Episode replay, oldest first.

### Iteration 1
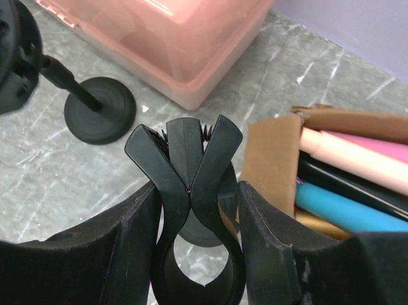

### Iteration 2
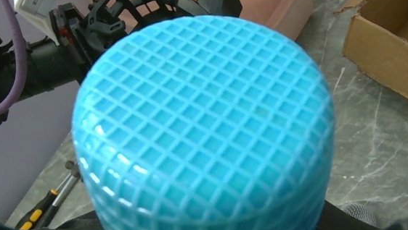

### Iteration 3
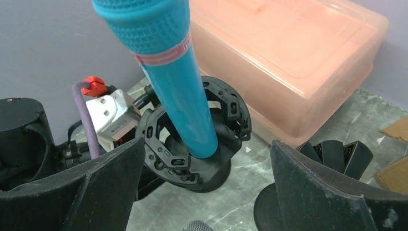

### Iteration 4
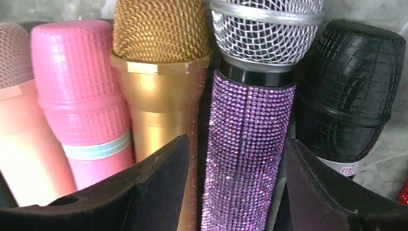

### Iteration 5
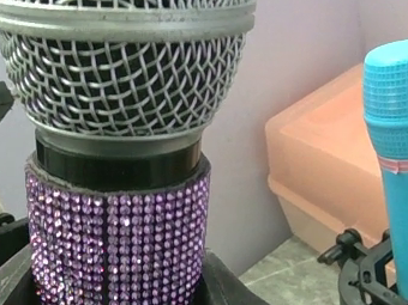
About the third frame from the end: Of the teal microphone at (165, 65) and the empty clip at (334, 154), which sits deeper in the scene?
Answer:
empty clip
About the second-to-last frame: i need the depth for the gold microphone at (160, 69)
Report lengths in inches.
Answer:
5.6
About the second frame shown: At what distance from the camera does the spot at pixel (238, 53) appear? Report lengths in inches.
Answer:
2.2
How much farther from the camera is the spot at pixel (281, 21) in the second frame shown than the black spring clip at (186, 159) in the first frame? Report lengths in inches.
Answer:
14.3
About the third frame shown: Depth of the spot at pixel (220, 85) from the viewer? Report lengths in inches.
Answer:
9.0
